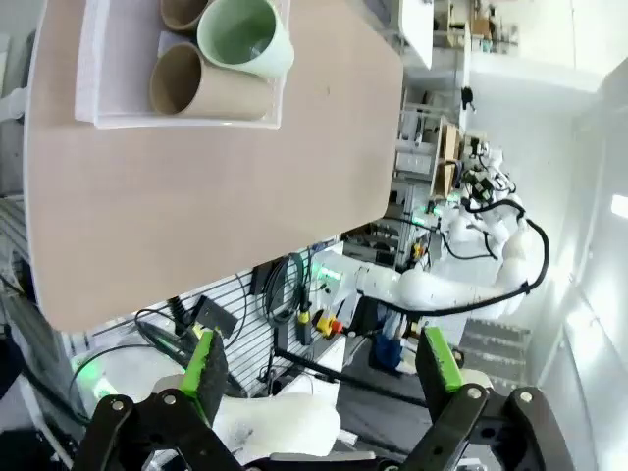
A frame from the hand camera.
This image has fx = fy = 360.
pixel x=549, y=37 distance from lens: 3.3 meters
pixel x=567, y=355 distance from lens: 3.2 meters
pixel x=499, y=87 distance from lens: 3.9 meters
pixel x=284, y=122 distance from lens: 0.6 meters
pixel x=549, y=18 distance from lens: 3.2 meters
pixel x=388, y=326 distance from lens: 3.0 meters
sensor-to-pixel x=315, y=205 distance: 0.8 meters
